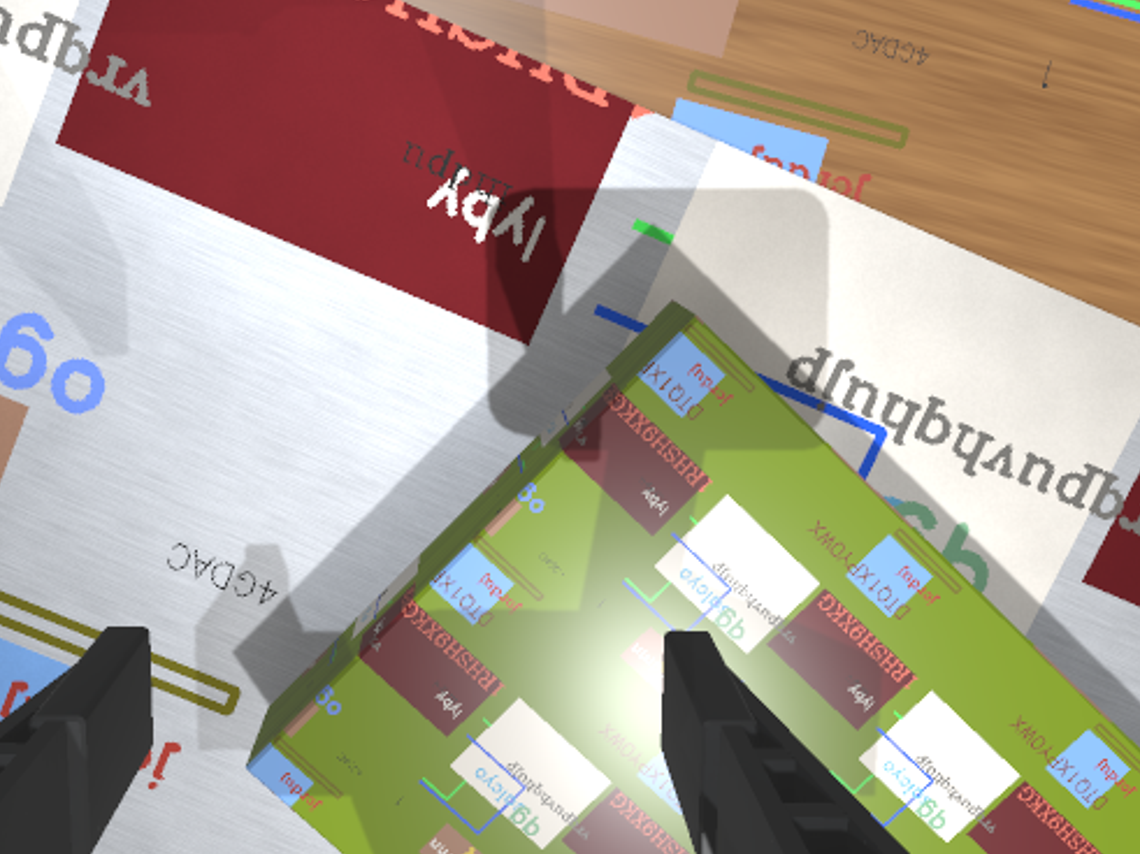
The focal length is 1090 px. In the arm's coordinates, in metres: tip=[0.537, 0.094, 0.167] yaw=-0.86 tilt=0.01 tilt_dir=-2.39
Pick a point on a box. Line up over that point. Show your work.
Box: pixel (797, 592)
Where the gripper would land: (428, 521)
Offset right in the picture ~ 0.078 m
Offset up in the picture ~ -0.006 m
Picture right, in the arm's axes = (cos(yaw), sin(yaw)) = (cos(-0.86), sin(-0.86)) = (0.652, -0.758)
Picture up, in the arm's axes = (-sin(yaw), cos(yaw)) = (0.758, 0.652)
Move = offset right * picture right + offset up * picture up = 0.078 * (0.652, -0.758) + (-0.006) * (0.758, 0.652) = (0.046, -0.063) m
Goal = tip + move = (0.537, 0.094) + (0.046, -0.063) = (0.583, 0.031) m
Distance to move = sqrt(0.046**2 + (-0.063)**2) = 0.078 m
Already lined up (within 0.02 m)? 0.078 >= 0.02, so no
